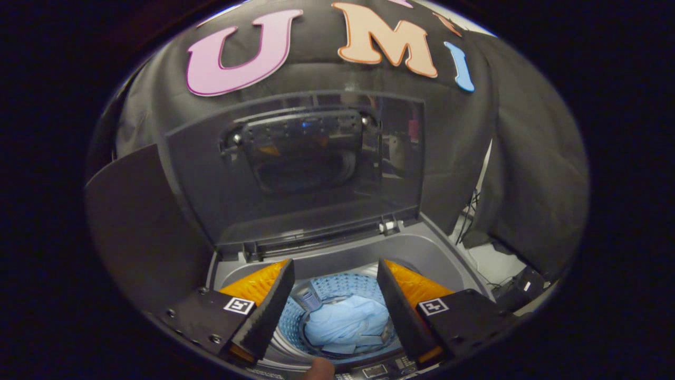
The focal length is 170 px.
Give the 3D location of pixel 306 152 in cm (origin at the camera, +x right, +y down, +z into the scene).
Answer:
(-4.1, -5.8, 18.9)

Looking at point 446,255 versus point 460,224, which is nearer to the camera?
point 446,255

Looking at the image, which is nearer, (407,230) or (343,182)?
(343,182)

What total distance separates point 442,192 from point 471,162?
0.22 m

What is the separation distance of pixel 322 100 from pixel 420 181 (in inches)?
7.71

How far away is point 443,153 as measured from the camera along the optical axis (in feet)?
1.70

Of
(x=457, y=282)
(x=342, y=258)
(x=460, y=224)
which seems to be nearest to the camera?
(x=457, y=282)

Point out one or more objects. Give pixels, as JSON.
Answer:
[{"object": "drum", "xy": [321, 287]}, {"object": "clothes", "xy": [346, 322]}]

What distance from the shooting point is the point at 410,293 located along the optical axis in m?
0.08

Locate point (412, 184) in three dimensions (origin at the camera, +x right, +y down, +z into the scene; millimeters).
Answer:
(109, -21, 254)

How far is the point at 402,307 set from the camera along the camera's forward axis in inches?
2.88

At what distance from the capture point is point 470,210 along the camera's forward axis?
97.0 centimetres

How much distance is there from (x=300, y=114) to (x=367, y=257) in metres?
0.25

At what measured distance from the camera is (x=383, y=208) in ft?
0.86

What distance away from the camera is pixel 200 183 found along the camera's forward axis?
0.550 ft

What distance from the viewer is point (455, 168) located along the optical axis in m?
0.58

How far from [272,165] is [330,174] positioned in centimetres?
7.2

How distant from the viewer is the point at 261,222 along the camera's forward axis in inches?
8.76
